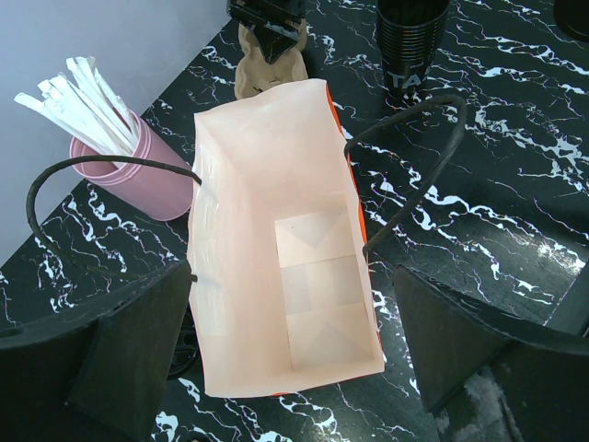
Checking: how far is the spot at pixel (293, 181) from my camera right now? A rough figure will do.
43 cm.
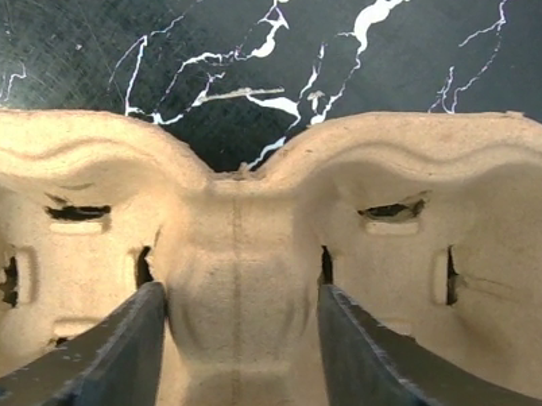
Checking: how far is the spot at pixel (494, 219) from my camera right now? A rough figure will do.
17 cm.
